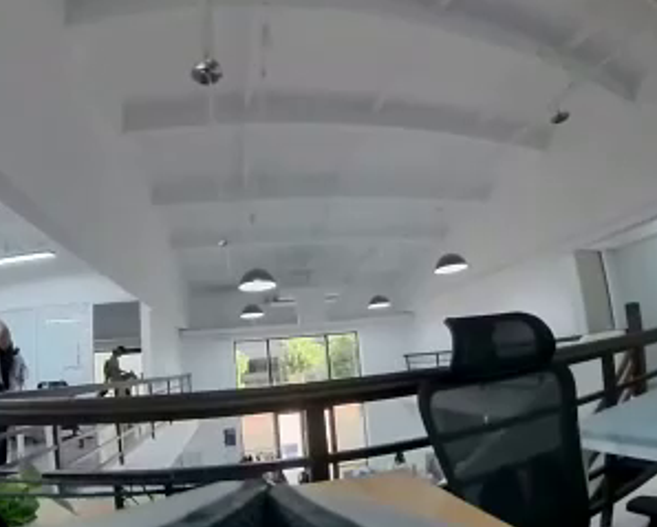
[request] Between the surface at [448, 102] and the surface at [102, 159], how far is it in feet? Use a full sentence.
[reply] The direct distance between the surface at [102, 159] and the surface at [448, 102] works out to 12.1 feet.
[request] From this vantage point, how far off is the surface at [89, 228] in feet? Use a full sentence.
[reply] The distance from the camera to the surface at [89, 228] is 7.8 feet.
[request] Tell me the distance from the camera to the surface at [142, 31]. I need it in feet. Use a full sentence.
[reply] The distance from the camera to the surface at [142, 31] comes out to 7.1 feet.
[request] Depth of the surface at [18, 300] from the viewer in feet? Use a full sentence.
[reply] The surface at [18, 300] has a depth from the camera of 12.6 feet.
[request] So is the surface at [479, 402] further from the camera than 5.1 feet, would you say?
[reply] no
